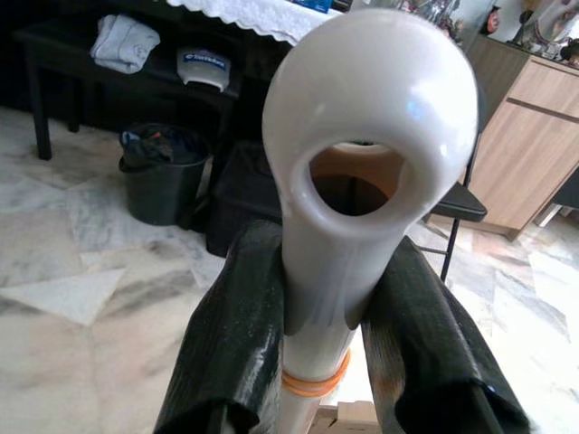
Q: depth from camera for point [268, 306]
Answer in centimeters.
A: 6.6
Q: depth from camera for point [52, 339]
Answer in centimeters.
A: 84.5
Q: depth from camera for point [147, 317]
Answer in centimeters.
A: 94.5
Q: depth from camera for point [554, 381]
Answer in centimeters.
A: 120.3
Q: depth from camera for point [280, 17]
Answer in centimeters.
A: 115.7
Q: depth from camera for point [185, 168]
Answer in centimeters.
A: 110.1
